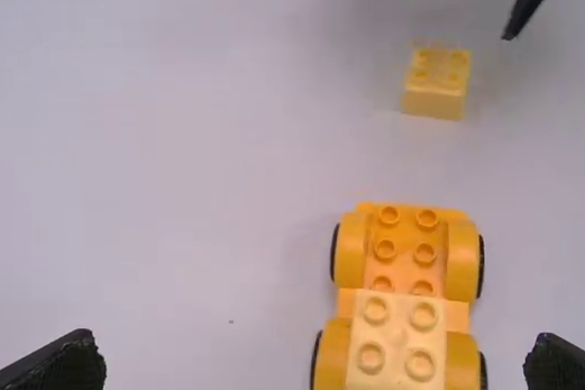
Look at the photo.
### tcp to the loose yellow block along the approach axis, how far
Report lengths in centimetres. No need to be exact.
16 cm.

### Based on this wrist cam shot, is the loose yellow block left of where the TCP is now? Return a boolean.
False

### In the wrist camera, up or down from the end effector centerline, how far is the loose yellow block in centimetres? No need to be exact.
Up 2 cm.

